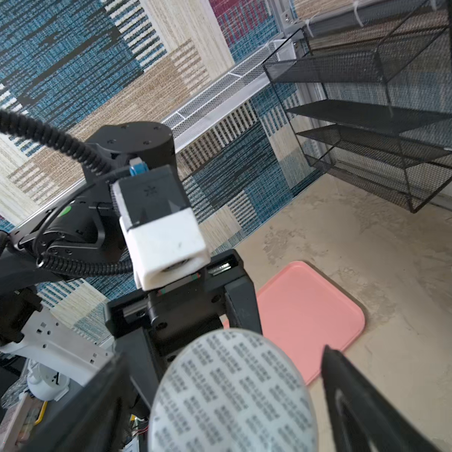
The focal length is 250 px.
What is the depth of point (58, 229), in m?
0.247
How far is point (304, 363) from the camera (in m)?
0.471
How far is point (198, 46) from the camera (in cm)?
61.9
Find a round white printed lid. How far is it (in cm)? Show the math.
Position in the image: (240, 405)
Opposite edges: (157, 390), (307, 390)
Span in pixels = 307 − 157 = 150 px
True span ≈ 5.0 cm
Distance = focal length × true span ÷ span in pixels = 250 × 5.0 ÷ 150 = 8.3 cm
